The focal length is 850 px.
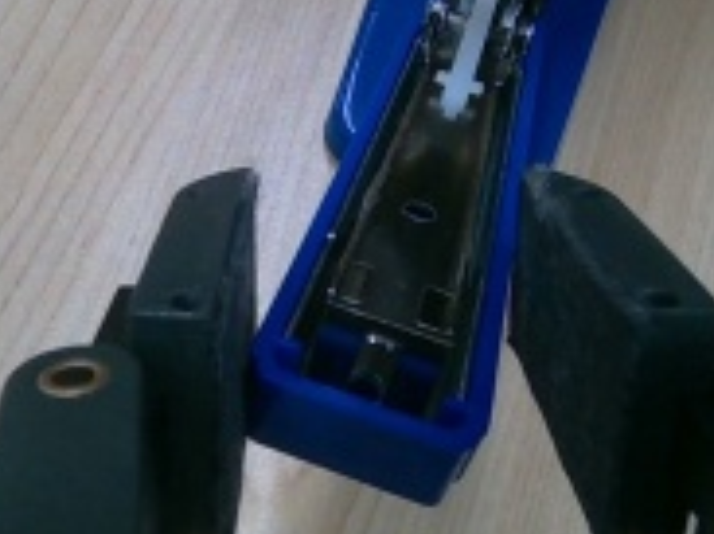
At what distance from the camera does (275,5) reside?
201mm

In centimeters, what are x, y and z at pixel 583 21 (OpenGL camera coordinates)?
(5.2, 5.6, -19.3)

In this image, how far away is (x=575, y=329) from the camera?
8.6 centimetres

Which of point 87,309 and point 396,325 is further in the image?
point 87,309

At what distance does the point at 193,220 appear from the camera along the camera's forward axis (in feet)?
0.30

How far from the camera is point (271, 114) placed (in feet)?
0.62

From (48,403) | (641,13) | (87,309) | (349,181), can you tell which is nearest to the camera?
(48,403)

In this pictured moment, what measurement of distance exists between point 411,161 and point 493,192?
14 mm

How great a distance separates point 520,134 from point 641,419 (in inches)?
2.73

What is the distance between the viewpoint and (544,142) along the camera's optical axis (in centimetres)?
18.2

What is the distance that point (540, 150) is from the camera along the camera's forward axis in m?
0.18

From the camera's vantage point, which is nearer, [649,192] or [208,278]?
[208,278]

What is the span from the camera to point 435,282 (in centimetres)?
10.1

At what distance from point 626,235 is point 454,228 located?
3.0 cm

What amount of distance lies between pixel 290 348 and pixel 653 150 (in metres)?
0.13

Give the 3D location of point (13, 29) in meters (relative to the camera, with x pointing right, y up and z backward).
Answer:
(-0.082, 0.057, -0.194)

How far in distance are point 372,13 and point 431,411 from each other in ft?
0.40

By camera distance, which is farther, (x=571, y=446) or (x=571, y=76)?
(x=571, y=76)

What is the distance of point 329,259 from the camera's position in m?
0.10

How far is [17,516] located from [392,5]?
0.15 metres

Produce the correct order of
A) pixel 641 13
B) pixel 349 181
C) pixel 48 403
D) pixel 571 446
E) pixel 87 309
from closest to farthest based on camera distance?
pixel 48 403, pixel 571 446, pixel 349 181, pixel 87 309, pixel 641 13

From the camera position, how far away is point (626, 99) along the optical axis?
0.652 ft

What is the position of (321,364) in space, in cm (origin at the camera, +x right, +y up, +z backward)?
(-0.4, -1.0, -9.3)
